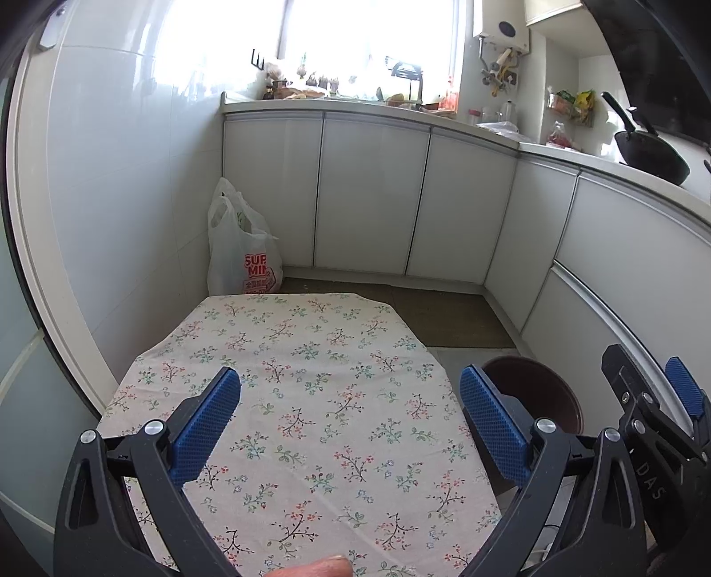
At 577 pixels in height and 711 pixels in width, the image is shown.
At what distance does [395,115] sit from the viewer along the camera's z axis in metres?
0.83

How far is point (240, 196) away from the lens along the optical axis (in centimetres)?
90.0

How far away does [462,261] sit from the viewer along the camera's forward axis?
1155 millimetres

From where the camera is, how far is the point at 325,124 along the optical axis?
0.86 m

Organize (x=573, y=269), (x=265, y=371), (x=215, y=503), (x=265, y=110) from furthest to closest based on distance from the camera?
(x=265, y=110) > (x=573, y=269) > (x=265, y=371) > (x=215, y=503)

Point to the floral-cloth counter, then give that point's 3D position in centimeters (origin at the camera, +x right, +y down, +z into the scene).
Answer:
[311,355], at (-7.1, 11.4, 49.6)

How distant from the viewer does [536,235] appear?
32.14 inches

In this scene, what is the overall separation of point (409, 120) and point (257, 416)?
1.02 metres

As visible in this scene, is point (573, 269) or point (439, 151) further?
point (439, 151)

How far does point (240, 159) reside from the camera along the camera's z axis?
91.6 centimetres

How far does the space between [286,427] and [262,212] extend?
0.89 meters

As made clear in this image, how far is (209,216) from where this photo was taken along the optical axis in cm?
86.4

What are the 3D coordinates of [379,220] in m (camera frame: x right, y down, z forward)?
(0.118, -0.291, 1.064)

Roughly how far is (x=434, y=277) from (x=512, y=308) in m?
0.38

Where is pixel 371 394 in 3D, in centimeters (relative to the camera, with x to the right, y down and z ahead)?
(3.5, 16.8, 43.3)

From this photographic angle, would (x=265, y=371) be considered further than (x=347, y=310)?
No

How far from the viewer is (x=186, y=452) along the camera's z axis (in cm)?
6.3

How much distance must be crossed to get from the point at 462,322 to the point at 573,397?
0.69 metres
